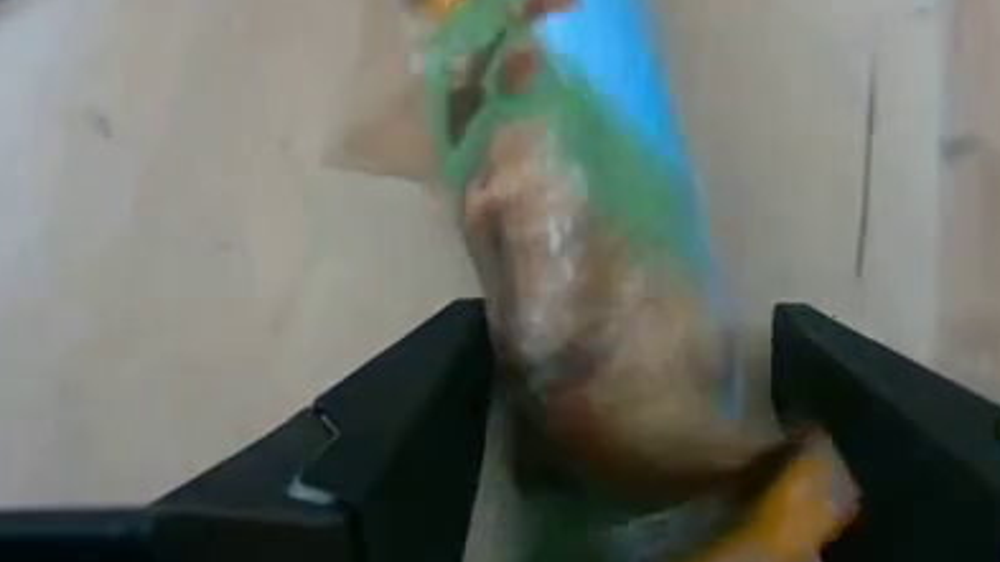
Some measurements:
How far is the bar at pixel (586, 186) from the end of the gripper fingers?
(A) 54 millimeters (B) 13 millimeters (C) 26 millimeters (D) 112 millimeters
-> C
